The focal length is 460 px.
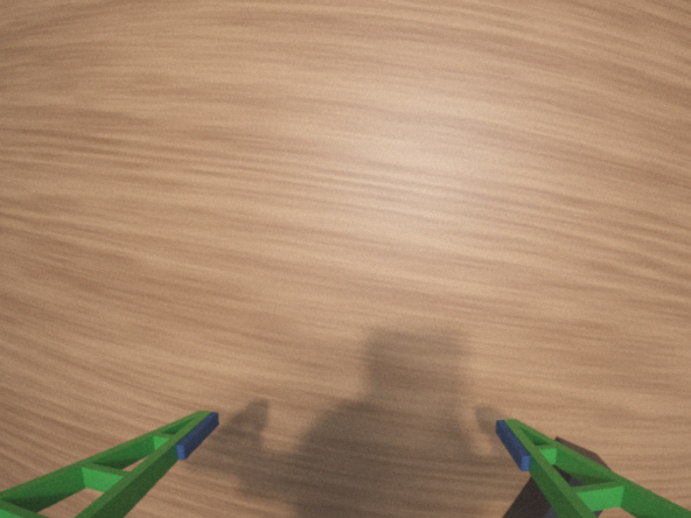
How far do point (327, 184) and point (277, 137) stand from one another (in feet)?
0.114

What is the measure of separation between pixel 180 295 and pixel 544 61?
0.715ft

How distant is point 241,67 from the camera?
21.9 centimetres

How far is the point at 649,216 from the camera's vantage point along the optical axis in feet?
0.644

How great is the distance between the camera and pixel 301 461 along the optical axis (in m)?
0.222

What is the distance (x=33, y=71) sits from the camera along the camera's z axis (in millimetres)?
237

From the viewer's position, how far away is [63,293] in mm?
236

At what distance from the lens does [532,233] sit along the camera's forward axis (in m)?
0.205

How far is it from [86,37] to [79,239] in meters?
0.122

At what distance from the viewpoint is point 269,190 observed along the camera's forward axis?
0.719 ft

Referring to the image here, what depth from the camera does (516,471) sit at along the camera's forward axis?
0.685ft

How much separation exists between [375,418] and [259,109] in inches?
6.36

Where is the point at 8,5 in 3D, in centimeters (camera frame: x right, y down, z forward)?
(-25.0, -18.1, 24.0)

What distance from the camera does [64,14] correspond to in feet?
0.765

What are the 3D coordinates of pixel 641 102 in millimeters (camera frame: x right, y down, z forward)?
(151, -82, 195)

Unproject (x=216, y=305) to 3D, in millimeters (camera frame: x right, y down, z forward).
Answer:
(-64, 23, 224)
